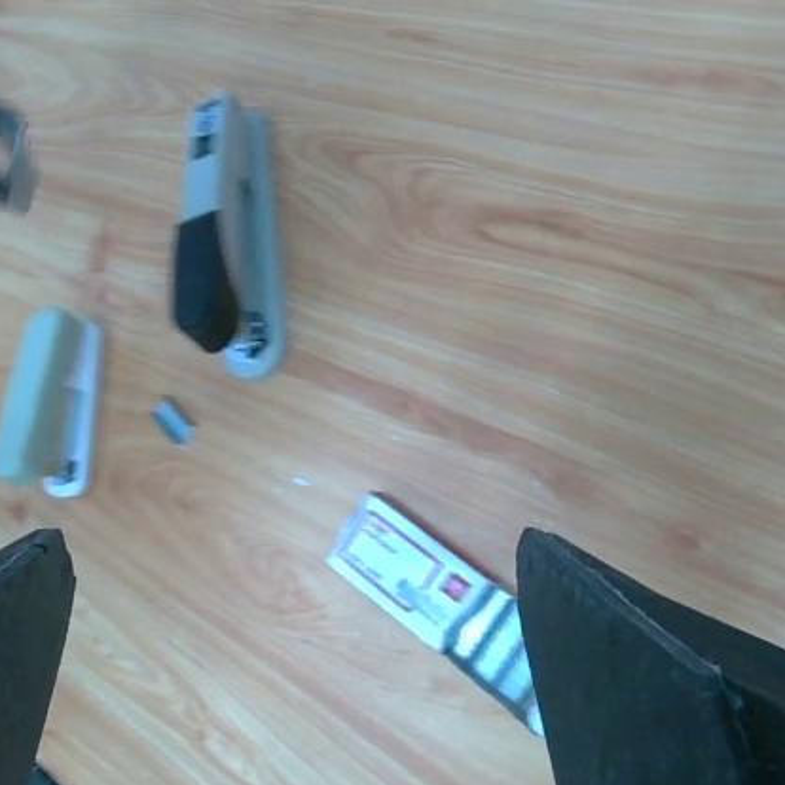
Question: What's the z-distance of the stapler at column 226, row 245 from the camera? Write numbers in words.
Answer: forty centimetres

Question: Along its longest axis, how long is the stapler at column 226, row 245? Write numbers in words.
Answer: fifteen centimetres

